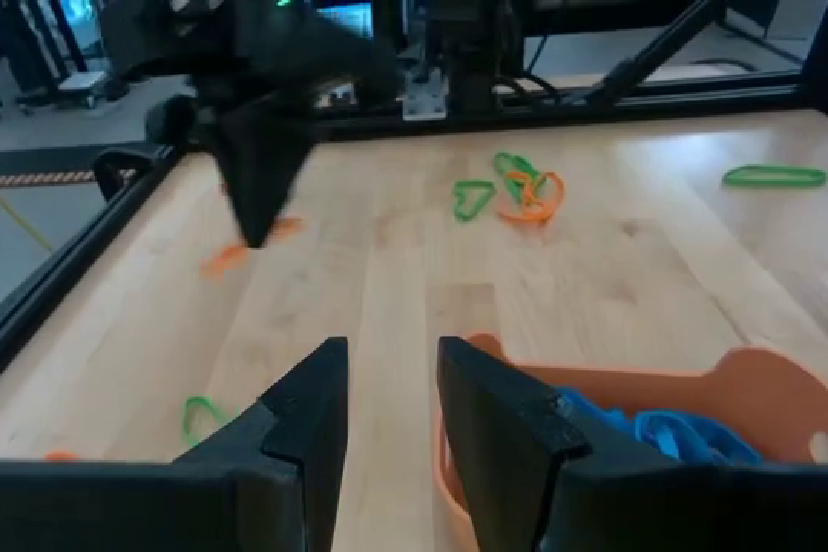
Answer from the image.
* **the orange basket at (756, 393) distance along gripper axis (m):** 0.095
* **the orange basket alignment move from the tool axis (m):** right: 0.173, then down: 0.068
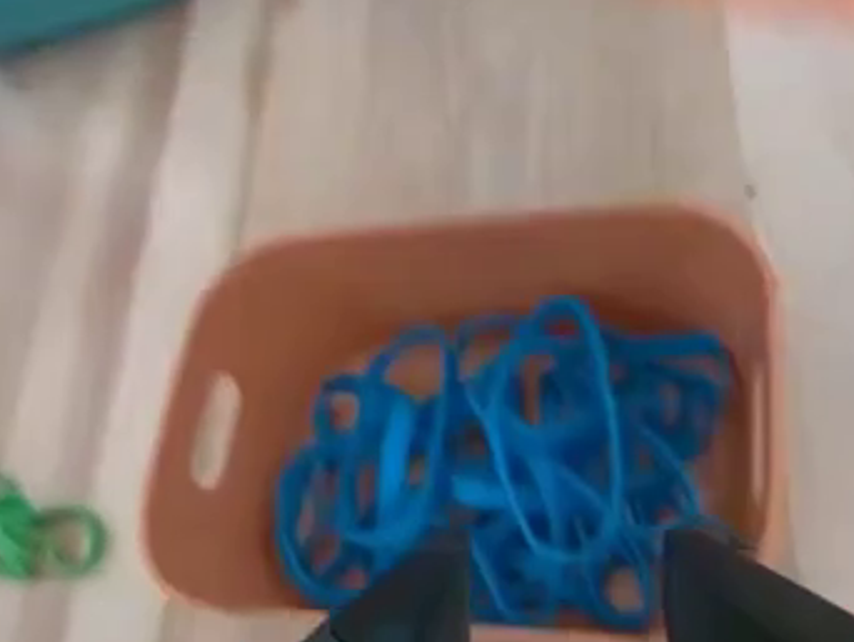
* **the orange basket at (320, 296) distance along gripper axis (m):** 0.143
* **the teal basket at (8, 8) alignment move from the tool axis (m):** left: 0.241, then up: 0.106
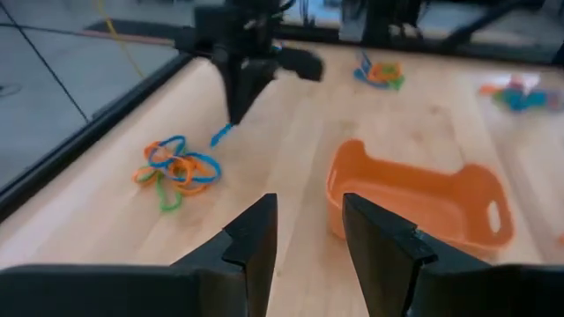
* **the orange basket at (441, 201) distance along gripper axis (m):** 0.181
